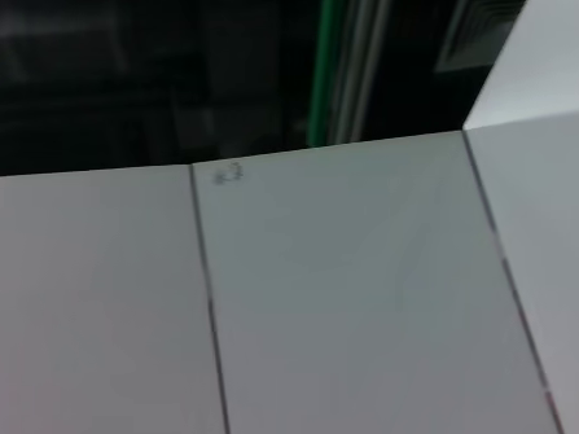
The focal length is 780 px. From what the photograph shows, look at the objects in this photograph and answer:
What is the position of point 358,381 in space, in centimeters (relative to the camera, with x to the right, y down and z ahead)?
(7.9, 18.9, 90.8)

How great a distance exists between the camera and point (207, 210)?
98.8 cm

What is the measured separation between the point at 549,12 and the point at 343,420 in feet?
1.64

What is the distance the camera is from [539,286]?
3.020 ft

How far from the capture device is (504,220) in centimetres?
98.9

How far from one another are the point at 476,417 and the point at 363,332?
160 mm

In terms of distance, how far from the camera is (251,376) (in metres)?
0.91

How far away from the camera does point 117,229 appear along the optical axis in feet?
3.19

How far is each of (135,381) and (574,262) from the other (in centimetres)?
50.1

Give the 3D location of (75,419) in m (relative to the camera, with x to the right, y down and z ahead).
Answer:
(-0.229, 0.218, 0.882)

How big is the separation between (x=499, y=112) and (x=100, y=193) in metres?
0.51

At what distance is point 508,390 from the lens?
912 mm

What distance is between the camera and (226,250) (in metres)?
0.97

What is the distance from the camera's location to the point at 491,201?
101.7 cm

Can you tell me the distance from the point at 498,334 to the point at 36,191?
0.59 metres

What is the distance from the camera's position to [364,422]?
89.0 cm

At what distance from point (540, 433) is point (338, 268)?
30.0 centimetres

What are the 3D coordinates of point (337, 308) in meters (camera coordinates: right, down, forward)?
(0.058, 0.110, 0.942)
